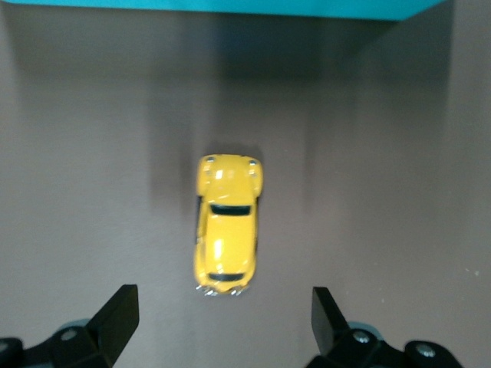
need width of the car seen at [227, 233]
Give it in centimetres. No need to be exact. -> 4 centimetres, roughly.
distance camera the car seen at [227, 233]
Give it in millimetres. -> Roughly 200 millimetres from the viewpoint.
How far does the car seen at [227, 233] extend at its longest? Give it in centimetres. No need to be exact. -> 10 centimetres or so.
